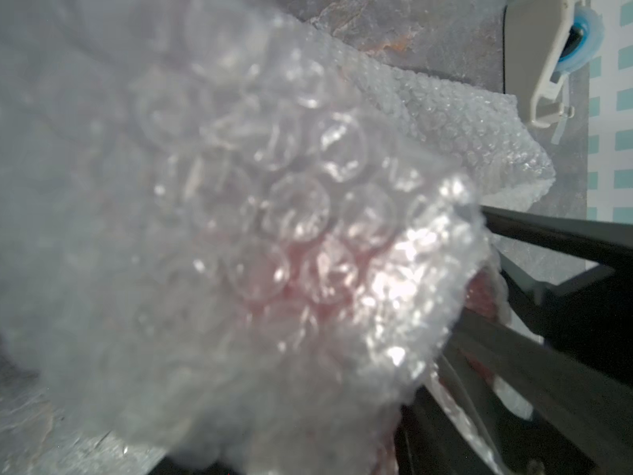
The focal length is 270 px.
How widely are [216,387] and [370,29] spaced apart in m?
0.20

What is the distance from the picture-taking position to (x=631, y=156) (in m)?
0.43

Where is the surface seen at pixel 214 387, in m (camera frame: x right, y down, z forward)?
(-0.026, 0.036, 0.069)

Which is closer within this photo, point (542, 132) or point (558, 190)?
point (542, 132)

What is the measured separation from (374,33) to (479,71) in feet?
0.46

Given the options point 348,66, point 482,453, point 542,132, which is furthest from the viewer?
point 542,132

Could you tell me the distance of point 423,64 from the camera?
196 mm

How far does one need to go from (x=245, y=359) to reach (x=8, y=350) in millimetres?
92

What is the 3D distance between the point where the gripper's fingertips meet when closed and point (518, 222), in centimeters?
9.9

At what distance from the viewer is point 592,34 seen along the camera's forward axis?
232mm

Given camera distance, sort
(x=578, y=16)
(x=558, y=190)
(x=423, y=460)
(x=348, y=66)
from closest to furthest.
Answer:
(x=423, y=460)
(x=348, y=66)
(x=578, y=16)
(x=558, y=190)

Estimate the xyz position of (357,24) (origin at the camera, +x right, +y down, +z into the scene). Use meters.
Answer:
(0.025, -0.121, 0.158)

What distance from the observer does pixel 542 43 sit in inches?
9.57

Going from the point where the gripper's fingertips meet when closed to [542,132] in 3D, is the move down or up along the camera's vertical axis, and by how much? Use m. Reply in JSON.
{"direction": "up", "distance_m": 0.174}

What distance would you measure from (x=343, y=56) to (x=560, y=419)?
6.87 inches

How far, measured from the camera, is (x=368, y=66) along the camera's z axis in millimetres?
165

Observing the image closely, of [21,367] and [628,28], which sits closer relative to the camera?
[21,367]

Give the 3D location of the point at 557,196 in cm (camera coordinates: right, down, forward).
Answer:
(35.0, -5.6, 37.8)

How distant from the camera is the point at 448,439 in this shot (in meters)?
0.06

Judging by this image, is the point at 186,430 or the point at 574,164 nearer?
the point at 186,430

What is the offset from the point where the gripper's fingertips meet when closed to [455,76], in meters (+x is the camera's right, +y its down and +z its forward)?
(0.117, -0.177, 0.124)

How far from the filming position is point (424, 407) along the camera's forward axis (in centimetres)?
7.1

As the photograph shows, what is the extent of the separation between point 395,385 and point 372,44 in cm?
18.1

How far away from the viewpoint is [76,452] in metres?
0.11

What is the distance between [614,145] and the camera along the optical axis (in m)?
0.44

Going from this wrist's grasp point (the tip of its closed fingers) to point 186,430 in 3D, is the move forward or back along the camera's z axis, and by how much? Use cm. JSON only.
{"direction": "back", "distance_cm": 2.7}
